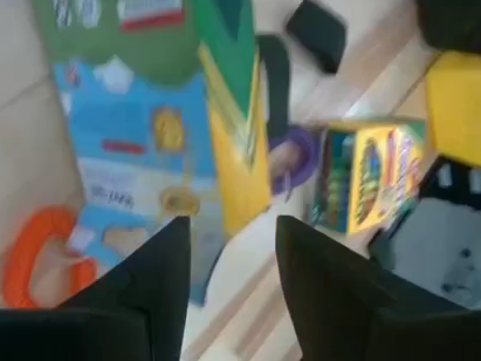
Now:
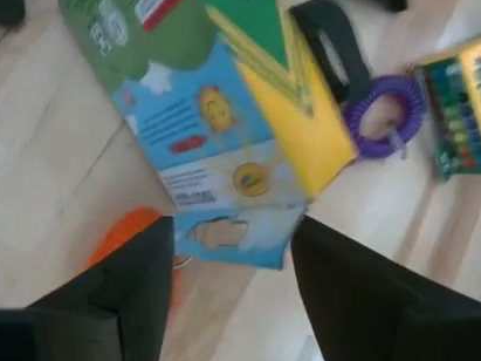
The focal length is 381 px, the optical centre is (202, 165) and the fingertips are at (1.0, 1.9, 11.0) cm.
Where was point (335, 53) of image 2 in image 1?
[266, 90]
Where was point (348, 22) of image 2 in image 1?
[288, 69]
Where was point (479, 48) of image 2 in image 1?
[373, 131]
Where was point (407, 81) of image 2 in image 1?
[313, 136]
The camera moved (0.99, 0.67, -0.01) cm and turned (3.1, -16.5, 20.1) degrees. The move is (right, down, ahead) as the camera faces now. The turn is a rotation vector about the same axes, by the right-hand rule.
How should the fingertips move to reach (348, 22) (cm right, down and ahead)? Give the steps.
In image 1: (288, 69)
Lens distortion: small
Without the rotation = (288, 69) rotated by (-3.1, 16.5, -20.1) degrees = (370, 36)
Shift in x = 370 − 348 = 22 px
Pixels from centre = 370 − 202 = 168 px
Depth = (focal length × move right − pixels from centre × move ahead) / shift = (381 × 0.99 − 168 × (-0.01)) / 22 = (377.19 − (-1.68)) / 22 = 378.87 / 22 = 17.2 cm
Right of the camera = (x − centre x) × depth / focal length = (348 − 202) × 17.2 / 381 = 6.6 cm
Down from the camera = (y − centre y) × depth / focal length = (22 − 165) × 17.2 / 381 = -6.5 cm
From the fingertips = (right, down, depth) − fingertips = (6.6, -6.5, 17.2) − (1.0, 1.9, 11.0) = (5.6, -8.4, 6.2) cm
Would the fingertips close on that exact spot? no
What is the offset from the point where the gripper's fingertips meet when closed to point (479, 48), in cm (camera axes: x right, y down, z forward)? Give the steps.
In image 1: (373, 131)
Lens distortion: small, but there's too little parallax to triangulate reliably
Depth ≈ 21.1 cm
Right of the camera ≈ 15.6 cm
Down from the camera ≈ -6.6 cm
From the fingertips = (right, down, depth) − fingertips = (15.6, -6.6, 21.1) − (1.0, 1.9, 11.0) = (14.6, -8.5, 10.1) cm
Would the fingertips close on that exact spot? no
